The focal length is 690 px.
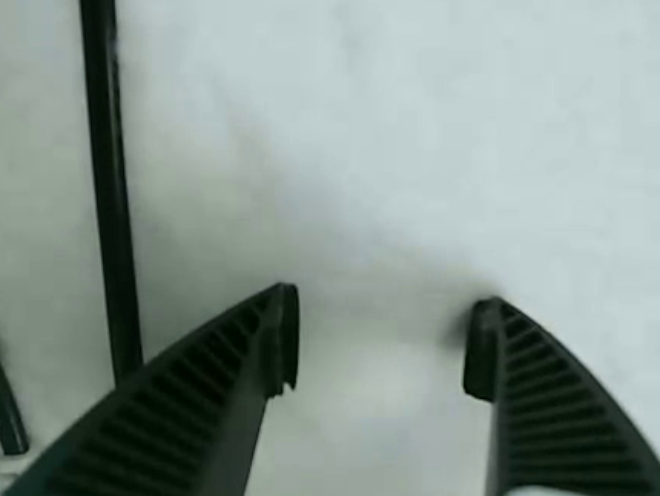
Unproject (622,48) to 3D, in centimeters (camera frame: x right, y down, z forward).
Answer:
(5.5, -3.8, 12.9)

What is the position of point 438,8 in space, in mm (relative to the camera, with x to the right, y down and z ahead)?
(20, -45, 127)

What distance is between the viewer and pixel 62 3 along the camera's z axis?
0.126 meters

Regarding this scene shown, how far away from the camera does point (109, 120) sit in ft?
0.433

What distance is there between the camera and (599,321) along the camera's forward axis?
14.9 cm

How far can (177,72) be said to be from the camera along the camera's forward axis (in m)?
0.132

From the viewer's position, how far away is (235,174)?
0.457 feet

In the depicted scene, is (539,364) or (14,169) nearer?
(539,364)

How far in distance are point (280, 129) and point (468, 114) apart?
0.122ft

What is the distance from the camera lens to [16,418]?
0.151 meters

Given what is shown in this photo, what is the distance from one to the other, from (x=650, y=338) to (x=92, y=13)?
0.131 meters

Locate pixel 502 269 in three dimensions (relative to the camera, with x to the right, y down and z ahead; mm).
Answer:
(36, 5, 145)

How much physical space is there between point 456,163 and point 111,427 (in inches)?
3.19

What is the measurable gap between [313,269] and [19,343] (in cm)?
6.6

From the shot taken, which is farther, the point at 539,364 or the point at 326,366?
the point at 326,366

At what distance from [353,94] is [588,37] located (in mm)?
45

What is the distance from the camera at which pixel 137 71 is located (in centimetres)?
13.2

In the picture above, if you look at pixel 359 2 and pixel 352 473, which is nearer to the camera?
pixel 359 2

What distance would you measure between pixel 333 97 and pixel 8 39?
6.1 cm

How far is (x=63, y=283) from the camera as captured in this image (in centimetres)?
14.6

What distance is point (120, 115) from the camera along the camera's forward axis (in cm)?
13.5
